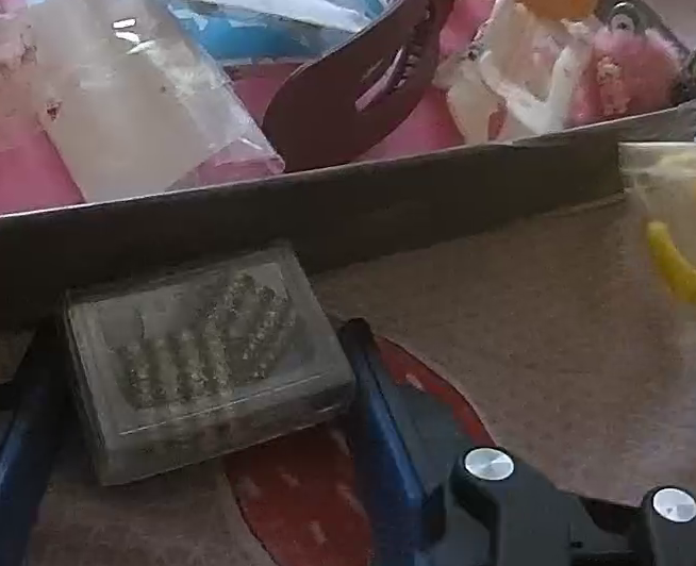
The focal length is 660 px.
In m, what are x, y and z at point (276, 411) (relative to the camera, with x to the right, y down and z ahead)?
(-0.011, 0.020, 0.102)

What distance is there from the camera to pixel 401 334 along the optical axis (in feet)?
0.473

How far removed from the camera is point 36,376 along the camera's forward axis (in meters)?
0.094

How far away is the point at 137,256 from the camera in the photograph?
0.105 metres

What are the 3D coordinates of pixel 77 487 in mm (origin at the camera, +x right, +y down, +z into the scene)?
(-43, 36, 100)

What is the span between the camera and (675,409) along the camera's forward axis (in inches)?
6.23

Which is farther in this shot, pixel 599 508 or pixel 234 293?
pixel 234 293

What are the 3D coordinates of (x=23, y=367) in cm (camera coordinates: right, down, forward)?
(-5.1, 1.5, 9.5)

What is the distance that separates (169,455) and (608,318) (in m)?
0.122

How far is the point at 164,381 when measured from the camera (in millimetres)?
97

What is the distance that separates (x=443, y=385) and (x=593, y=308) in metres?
0.056

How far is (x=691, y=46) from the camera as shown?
28.7 cm

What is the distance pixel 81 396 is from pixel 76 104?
77mm

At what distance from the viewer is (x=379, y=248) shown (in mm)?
146

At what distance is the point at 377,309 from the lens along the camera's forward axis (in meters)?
0.146

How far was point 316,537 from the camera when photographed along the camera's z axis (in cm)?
11.2

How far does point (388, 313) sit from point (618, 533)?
0.078 metres

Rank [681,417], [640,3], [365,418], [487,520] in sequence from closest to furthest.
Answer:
1. [487,520]
2. [365,418]
3. [681,417]
4. [640,3]

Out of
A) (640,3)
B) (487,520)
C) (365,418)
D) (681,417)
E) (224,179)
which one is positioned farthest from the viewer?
(640,3)

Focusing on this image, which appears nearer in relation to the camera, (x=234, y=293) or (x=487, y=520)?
(x=487, y=520)

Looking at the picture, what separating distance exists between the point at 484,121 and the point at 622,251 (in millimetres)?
58

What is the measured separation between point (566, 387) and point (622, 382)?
19 millimetres

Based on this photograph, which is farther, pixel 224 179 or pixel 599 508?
pixel 224 179
